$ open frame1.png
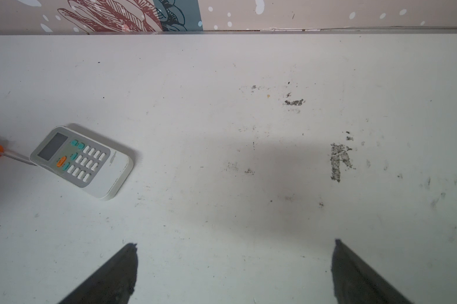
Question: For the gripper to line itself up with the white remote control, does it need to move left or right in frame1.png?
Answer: left

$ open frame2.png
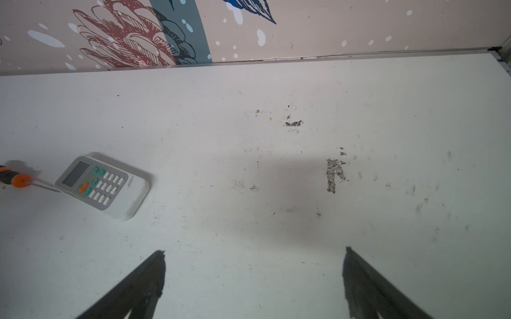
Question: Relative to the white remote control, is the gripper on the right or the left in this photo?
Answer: right

